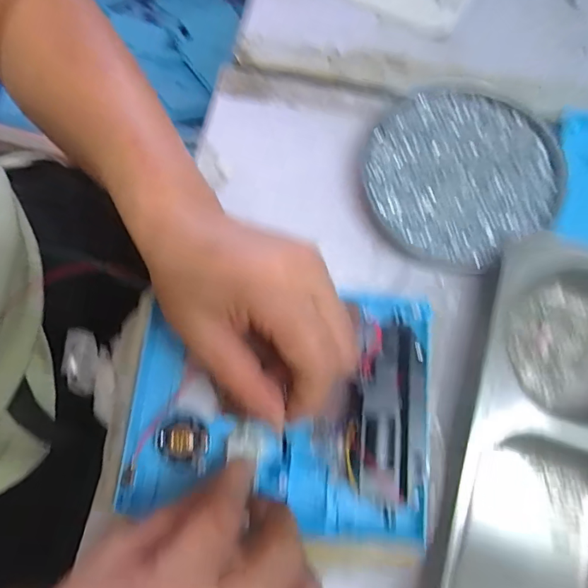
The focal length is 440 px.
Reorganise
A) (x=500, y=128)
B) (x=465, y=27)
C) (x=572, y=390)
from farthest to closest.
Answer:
1. (x=465, y=27)
2. (x=500, y=128)
3. (x=572, y=390)

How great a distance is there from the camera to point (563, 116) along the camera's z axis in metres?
0.324

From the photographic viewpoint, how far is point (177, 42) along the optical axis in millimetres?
870

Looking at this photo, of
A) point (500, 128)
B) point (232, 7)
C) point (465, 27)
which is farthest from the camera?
point (232, 7)

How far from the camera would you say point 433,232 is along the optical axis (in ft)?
0.986

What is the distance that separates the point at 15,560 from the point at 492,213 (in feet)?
1.508

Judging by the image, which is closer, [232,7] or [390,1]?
[390,1]

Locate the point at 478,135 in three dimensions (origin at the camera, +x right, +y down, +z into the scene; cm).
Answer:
(13.4, -11.5, 31.7)

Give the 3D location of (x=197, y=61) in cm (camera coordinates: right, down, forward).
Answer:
(-18.9, -45.5, 85.5)

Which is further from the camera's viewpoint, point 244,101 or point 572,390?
point 244,101

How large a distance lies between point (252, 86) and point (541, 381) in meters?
0.300

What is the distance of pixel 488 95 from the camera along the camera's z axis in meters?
0.317

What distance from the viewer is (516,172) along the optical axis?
0.306 m

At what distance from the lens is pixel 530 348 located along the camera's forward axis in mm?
286

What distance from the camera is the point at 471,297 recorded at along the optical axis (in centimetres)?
27.5

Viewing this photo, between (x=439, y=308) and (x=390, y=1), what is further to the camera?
(x=390, y=1)

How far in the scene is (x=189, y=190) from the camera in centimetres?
23.7

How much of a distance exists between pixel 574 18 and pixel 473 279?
26.6 centimetres

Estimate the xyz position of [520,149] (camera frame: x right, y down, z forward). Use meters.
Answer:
(0.161, -0.103, 0.310)

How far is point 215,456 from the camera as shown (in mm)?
238

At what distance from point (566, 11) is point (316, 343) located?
0.380 metres

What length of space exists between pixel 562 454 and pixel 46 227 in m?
0.400

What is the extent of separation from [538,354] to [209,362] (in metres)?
0.216
